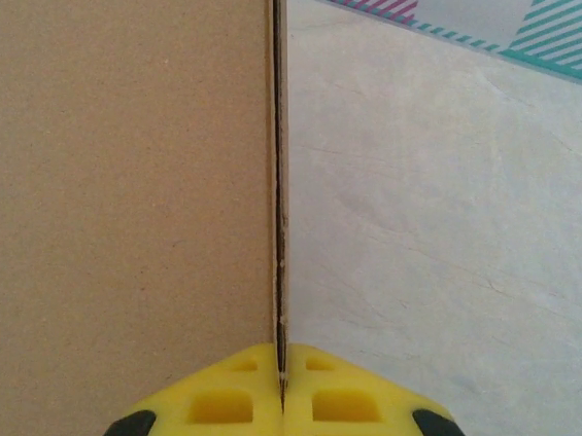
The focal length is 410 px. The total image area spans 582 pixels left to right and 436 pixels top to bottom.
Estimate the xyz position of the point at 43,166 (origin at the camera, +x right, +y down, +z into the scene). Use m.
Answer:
(-0.073, -0.015, 0.116)

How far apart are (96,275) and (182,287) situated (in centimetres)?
2.6

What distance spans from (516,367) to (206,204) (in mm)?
197

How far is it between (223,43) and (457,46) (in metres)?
0.297

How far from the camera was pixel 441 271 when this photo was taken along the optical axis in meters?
0.246

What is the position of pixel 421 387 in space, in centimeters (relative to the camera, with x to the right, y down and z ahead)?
(6.9, 8.9, 21.5)

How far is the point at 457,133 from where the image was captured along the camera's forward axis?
0.298 metres

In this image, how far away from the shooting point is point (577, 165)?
28.2 cm

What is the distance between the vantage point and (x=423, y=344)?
0.740 ft

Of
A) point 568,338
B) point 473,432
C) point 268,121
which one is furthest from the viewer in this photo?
point 568,338

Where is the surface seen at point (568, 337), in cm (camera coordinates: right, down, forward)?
(15.2, 6.6, 22.6)

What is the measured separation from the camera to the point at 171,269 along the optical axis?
0.376ft

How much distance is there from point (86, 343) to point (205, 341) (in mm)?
37

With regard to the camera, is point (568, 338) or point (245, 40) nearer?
point (245, 40)

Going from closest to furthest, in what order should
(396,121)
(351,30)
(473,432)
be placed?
(473,432) < (396,121) < (351,30)

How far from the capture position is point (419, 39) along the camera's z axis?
35.0cm

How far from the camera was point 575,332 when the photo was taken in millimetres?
227

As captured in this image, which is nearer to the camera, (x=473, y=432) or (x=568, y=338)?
(x=473, y=432)

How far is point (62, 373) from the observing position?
0.393ft

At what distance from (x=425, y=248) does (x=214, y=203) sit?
0.177 meters

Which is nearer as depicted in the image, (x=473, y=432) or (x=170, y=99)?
(x=170, y=99)

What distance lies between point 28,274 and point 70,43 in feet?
0.229

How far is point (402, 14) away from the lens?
38.1 cm
